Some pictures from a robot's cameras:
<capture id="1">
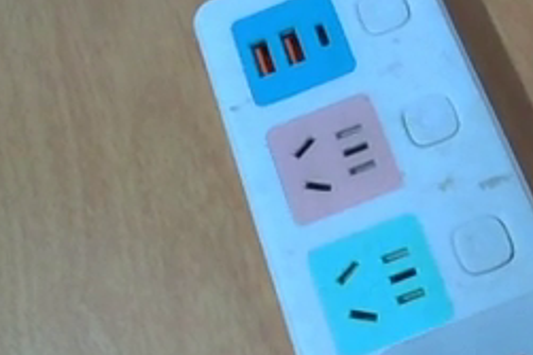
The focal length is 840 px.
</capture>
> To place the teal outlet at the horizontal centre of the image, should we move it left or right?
left
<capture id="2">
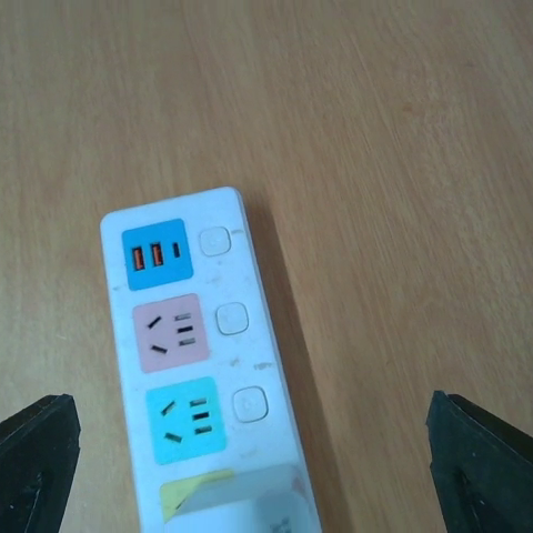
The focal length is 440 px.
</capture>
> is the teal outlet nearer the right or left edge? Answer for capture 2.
left
